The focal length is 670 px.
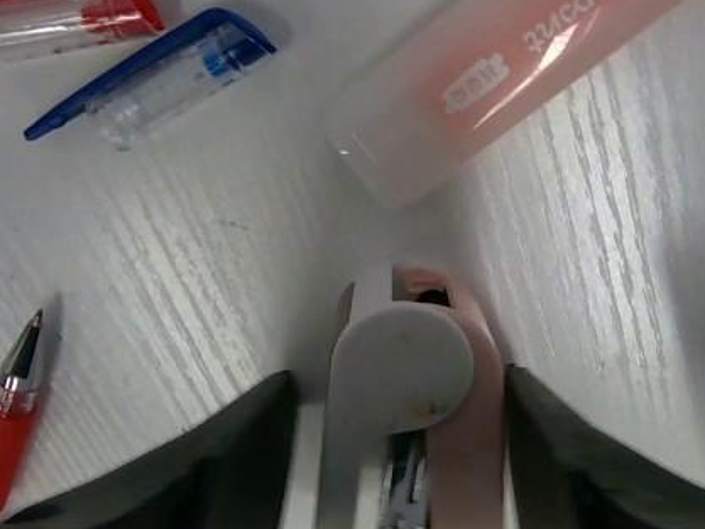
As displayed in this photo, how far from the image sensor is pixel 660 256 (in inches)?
5.27

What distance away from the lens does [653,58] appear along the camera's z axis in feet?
0.40

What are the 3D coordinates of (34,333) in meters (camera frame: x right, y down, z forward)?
(-0.066, 0.015, 0.145)

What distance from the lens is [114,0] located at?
0.404 ft

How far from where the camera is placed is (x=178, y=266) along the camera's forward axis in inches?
5.62

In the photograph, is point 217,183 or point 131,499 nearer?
point 131,499

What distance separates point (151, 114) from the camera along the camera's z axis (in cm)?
12.9

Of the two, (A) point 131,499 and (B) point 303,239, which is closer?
(A) point 131,499

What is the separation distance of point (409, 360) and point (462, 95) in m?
0.05

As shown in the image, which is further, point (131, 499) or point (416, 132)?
point (416, 132)

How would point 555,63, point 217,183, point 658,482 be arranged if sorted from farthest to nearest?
1. point 217,183
2. point 555,63
3. point 658,482

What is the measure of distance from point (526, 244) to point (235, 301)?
0.06 metres

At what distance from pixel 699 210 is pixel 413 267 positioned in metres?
0.06

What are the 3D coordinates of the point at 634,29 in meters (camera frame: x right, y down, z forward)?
(0.049, -0.040, 0.112)

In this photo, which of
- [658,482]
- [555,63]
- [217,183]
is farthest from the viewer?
[217,183]

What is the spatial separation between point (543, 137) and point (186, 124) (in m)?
0.07

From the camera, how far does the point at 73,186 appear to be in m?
0.14

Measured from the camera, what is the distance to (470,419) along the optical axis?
11.9 cm

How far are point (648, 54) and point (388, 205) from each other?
0.06 metres

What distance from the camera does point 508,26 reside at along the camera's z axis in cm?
11.1

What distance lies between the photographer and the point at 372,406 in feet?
0.39

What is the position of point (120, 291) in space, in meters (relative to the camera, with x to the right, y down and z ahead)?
(-0.048, 0.006, 0.145)

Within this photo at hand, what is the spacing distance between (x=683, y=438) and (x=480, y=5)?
107 mm
